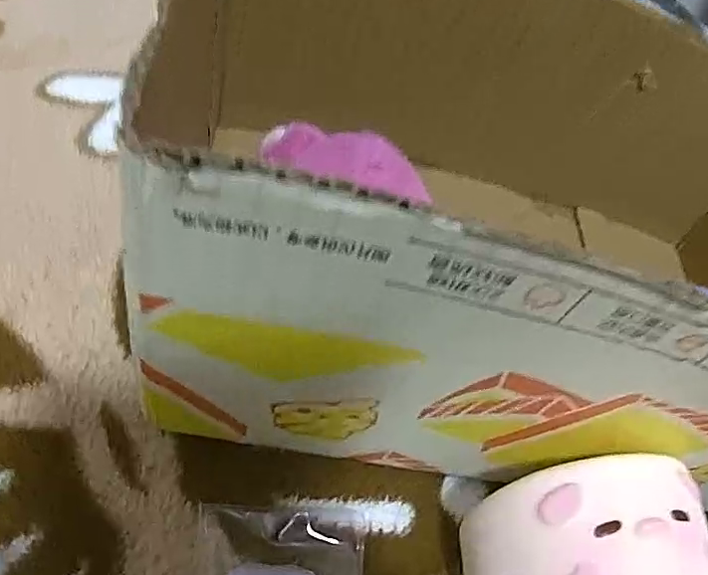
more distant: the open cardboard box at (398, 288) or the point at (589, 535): point at (589, 535)
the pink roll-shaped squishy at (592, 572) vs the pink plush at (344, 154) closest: pink roll-shaped squishy
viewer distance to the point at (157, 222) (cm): 9.6
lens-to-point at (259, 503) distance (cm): 17.1
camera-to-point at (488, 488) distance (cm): 19.2
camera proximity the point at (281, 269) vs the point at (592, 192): point at (281, 269)
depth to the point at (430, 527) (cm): 18.0
